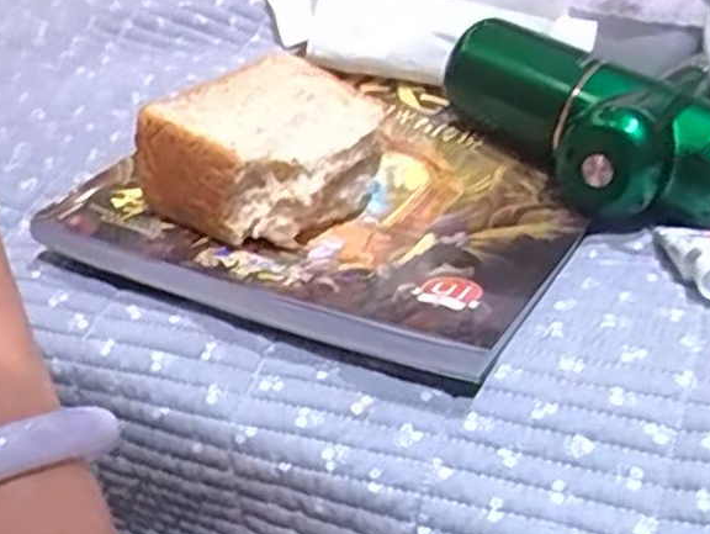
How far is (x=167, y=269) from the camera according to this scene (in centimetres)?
28.8

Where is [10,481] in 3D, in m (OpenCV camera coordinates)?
(-0.084, 0.053, 0.212)

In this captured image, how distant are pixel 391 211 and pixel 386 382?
87mm

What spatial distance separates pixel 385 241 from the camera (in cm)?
30.8

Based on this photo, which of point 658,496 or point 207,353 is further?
point 207,353

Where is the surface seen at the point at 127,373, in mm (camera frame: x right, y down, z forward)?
(-75, 35, 286)

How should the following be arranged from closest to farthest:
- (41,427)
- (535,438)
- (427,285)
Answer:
(41,427) < (535,438) < (427,285)

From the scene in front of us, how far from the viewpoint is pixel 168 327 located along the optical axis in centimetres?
29.2

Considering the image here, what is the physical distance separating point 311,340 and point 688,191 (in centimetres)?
15.7

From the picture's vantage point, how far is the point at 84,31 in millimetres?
476

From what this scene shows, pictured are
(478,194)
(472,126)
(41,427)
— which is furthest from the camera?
(472,126)

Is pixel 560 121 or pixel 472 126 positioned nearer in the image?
pixel 560 121

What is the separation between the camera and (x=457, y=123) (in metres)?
0.395

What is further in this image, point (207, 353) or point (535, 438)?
point (207, 353)

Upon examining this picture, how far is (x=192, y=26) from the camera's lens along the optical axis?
0.473m

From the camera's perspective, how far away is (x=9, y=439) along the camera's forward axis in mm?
211

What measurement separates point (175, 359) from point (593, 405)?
13.2 centimetres

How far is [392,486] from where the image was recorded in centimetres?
25.0

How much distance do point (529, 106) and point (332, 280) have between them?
0.442 ft

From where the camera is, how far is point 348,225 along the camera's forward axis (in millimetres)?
318

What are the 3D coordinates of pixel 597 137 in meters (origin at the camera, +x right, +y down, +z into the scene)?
(0.093, -0.049, 0.336)

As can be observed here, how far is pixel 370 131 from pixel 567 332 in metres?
0.099

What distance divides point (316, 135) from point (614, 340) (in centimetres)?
12.0
